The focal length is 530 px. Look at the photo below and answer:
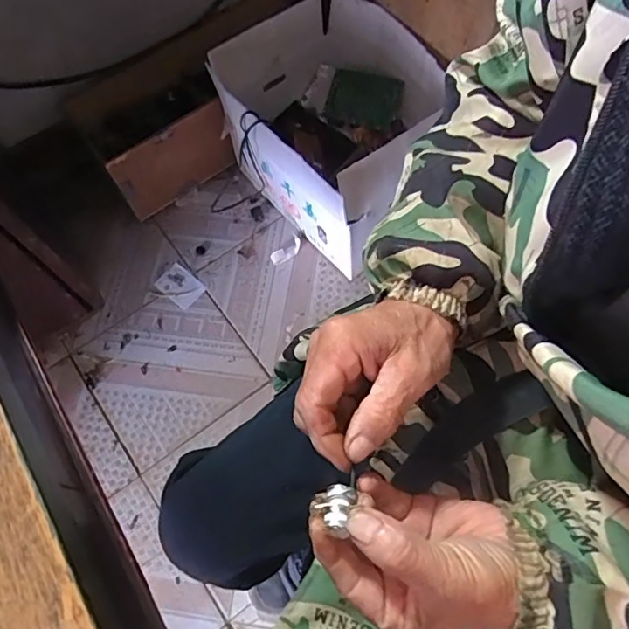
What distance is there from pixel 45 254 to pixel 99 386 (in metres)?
0.351

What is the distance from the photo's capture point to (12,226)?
78.1 cm

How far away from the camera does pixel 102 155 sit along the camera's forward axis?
129.5cm

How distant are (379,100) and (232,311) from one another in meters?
0.543

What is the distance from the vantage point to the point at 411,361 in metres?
0.308

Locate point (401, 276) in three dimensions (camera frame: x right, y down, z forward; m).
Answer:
(0.058, -0.025, 0.354)

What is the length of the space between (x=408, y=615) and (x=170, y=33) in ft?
4.259

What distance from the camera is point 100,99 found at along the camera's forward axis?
4.013 ft

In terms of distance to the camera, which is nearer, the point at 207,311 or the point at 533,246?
the point at 533,246

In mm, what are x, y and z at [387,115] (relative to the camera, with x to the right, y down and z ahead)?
(153, -418, 1111)

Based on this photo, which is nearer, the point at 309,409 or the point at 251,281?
the point at 309,409

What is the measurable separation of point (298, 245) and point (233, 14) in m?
0.591

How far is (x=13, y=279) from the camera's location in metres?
0.849

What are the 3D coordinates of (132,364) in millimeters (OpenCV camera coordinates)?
(-389, 107, 1129)

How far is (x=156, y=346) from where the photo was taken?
1.141 meters

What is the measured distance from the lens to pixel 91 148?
1263mm

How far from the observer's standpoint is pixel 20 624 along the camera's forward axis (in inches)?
7.86

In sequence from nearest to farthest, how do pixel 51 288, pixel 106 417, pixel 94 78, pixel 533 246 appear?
pixel 533 246
pixel 51 288
pixel 106 417
pixel 94 78

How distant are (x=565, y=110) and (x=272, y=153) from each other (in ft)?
2.459

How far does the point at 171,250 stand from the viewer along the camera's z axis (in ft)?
4.111

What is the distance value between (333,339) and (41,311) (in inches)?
31.71

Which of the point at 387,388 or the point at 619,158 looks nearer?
the point at 619,158

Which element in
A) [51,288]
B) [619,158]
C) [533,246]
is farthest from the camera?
[51,288]
